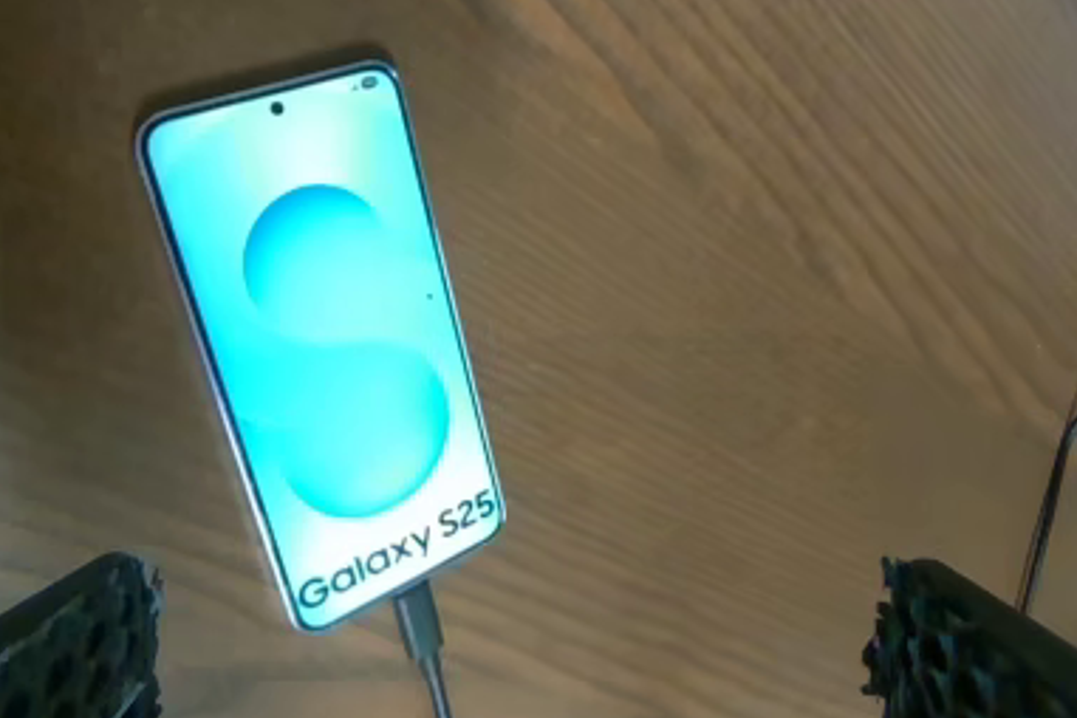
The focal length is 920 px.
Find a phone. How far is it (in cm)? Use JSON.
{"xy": [275, 162], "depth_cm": 22.7}
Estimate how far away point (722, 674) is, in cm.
36.2
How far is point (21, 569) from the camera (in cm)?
21.4
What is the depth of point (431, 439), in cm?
26.2
